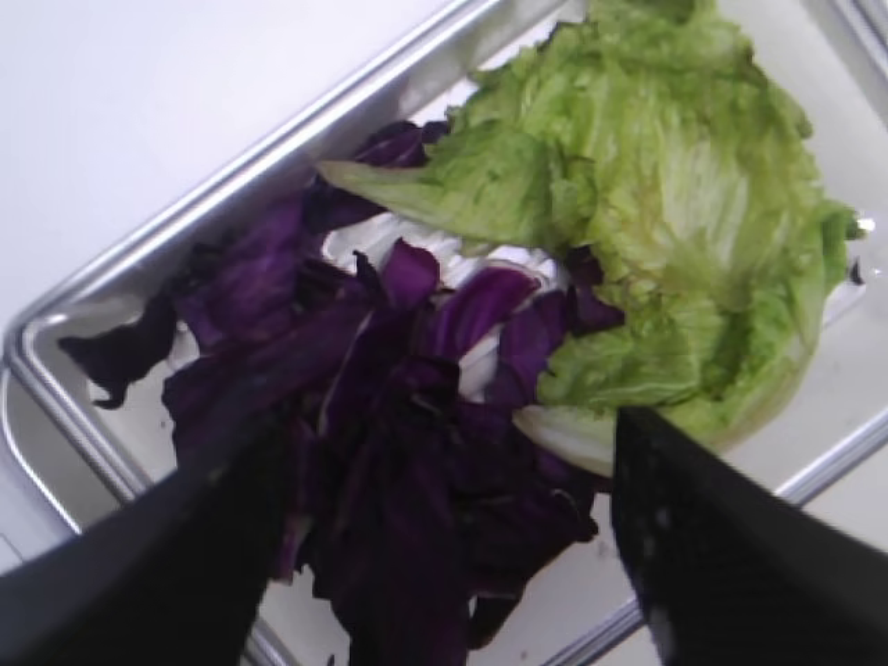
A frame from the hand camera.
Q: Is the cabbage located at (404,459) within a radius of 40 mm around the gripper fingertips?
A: No
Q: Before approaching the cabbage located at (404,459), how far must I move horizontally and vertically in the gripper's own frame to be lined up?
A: 11 mm left, 30 mm down
